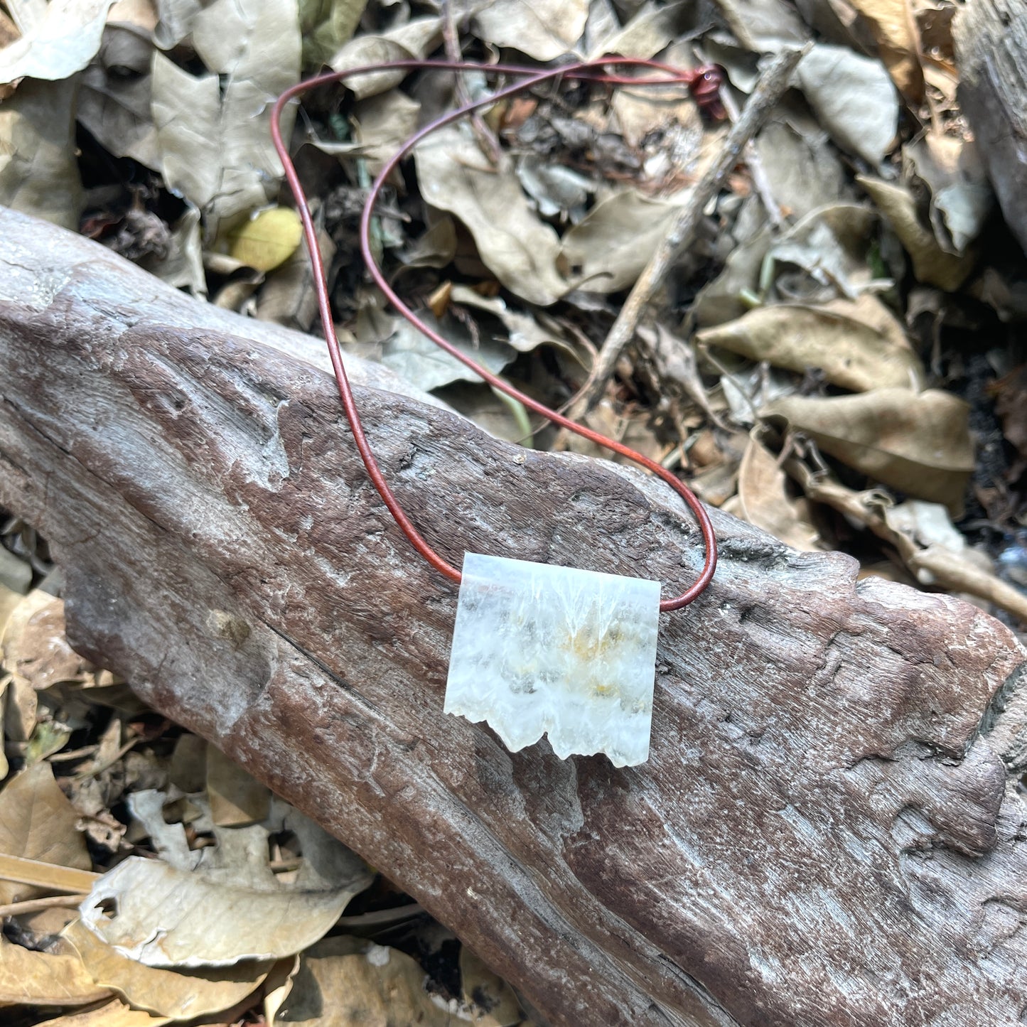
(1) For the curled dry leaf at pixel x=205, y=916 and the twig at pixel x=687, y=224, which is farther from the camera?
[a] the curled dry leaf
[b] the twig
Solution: b
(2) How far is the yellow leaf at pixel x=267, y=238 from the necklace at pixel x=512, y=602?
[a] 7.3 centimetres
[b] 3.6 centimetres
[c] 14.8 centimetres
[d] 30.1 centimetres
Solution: c
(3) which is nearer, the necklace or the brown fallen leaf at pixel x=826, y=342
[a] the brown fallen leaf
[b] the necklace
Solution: b
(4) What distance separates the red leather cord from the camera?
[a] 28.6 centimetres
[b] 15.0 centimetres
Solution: a
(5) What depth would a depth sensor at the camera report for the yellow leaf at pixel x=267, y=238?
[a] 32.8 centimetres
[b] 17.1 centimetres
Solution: a
